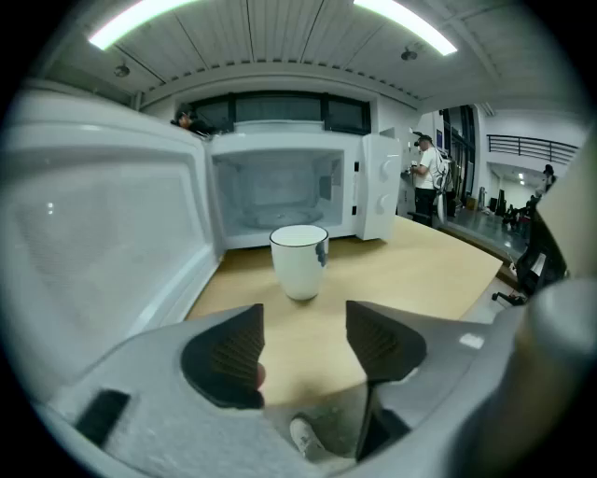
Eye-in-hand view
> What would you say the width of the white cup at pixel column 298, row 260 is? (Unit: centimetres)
7.3cm.
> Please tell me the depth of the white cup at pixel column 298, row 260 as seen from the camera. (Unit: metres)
0.184m.
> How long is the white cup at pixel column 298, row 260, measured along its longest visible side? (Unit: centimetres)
11.9cm.
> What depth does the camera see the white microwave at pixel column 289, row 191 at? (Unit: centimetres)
55.6cm.
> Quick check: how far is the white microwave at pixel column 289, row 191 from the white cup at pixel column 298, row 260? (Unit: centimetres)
43.4cm.
